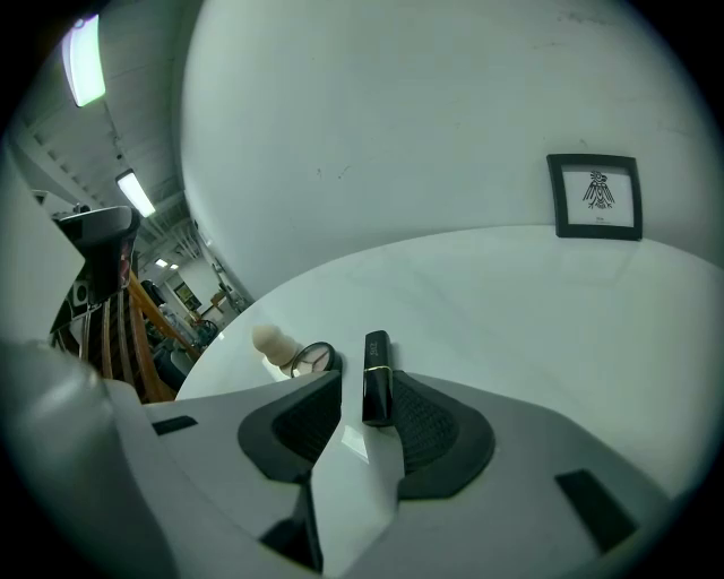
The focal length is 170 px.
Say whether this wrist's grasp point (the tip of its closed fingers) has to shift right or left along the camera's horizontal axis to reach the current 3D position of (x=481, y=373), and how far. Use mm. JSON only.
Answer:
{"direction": "right", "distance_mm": 92}

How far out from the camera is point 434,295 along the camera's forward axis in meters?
0.18

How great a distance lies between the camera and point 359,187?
34.5 centimetres

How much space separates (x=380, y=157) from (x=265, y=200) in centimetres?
53.0

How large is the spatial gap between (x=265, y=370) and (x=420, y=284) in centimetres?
23.2

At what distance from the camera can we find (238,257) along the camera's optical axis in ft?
4.65

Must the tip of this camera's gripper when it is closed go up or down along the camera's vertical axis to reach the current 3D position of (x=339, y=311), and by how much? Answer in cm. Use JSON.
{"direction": "up", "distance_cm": 2.3}

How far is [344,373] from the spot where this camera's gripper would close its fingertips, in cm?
5.2

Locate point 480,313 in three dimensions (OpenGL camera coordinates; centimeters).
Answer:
(10.9, -2.2, -13.9)

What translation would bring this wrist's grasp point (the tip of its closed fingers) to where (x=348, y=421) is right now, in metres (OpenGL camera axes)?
(-0.003, -0.047, -0.006)

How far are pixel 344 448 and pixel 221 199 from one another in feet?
4.59

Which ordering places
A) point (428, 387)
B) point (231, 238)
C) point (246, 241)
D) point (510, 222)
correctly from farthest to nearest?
point (231, 238) > point (246, 241) > point (510, 222) > point (428, 387)

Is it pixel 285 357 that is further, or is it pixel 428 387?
pixel 285 357

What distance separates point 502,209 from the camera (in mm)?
215

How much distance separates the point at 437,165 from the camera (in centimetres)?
23.5

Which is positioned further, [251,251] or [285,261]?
[251,251]

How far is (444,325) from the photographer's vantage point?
14.9cm

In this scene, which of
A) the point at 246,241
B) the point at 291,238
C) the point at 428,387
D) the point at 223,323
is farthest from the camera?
the point at 223,323

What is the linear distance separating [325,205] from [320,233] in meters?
0.10

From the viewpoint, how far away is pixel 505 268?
0.16 metres

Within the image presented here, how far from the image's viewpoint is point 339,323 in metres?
0.21

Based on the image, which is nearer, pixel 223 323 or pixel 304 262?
pixel 304 262

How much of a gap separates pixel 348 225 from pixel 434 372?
0.41 metres

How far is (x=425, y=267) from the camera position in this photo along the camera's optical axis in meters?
0.24

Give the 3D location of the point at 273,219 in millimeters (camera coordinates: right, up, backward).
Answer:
(-369, 292, -638)

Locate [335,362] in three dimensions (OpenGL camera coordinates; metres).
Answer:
(-0.024, -0.066, -0.148)

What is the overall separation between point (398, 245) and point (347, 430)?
1.032 ft
